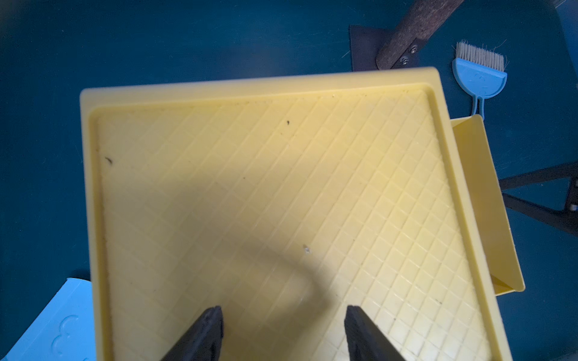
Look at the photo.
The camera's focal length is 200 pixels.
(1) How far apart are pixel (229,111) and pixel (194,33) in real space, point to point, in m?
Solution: Roughly 0.327 m.
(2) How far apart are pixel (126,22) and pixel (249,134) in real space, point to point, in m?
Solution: Roughly 0.388 m.
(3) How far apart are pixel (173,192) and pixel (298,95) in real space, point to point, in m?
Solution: Roughly 0.084 m.
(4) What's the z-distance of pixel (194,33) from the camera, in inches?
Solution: It's about 13.3 in away.
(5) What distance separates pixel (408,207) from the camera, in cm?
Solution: It's about 11.8 cm away.
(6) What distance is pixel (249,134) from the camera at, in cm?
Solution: 11.2 cm, roughly.
